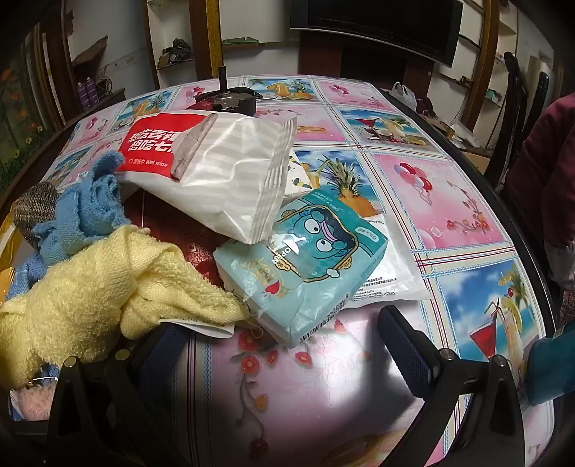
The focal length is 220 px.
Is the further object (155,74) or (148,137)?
(155,74)

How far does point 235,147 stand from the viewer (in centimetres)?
9.2

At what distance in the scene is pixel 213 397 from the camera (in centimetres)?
8.6

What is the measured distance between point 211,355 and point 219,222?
7.0 centimetres

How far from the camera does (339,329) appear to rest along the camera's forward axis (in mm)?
109

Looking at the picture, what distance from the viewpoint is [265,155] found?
0.316 feet

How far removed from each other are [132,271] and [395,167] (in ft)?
0.765

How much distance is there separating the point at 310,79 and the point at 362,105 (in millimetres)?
150

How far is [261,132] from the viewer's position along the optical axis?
0.098m

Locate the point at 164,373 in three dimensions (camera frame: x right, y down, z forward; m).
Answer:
(-0.051, 0.055, 0.071)

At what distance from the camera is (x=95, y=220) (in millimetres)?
71

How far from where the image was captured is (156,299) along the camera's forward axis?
0.259 feet

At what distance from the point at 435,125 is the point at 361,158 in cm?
153.5

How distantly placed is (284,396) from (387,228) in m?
0.120

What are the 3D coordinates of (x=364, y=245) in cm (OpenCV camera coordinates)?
(3.9, 0.1, 10.5)

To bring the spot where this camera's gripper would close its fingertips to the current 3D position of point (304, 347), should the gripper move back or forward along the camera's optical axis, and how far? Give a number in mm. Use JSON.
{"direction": "back", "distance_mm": 26}

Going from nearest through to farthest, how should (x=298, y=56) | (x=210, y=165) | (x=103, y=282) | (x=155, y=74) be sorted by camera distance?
(x=103, y=282)
(x=210, y=165)
(x=155, y=74)
(x=298, y=56)

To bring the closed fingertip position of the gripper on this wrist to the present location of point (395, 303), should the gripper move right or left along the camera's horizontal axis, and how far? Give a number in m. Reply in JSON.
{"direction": "right", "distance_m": 0.064}

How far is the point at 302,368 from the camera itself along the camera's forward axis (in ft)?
0.319

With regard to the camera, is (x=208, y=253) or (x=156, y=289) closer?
(x=156, y=289)

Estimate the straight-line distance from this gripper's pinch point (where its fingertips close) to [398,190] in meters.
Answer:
0.138

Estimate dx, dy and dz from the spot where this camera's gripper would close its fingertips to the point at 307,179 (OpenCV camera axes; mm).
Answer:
(14, -80, 17)

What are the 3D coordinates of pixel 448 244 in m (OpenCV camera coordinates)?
(0.129, 0.001, 0.141)

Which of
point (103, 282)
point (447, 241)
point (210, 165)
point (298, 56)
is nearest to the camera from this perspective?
point (103, 282)

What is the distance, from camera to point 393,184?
0.594 ft

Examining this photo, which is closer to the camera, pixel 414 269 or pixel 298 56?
pixel 414 269
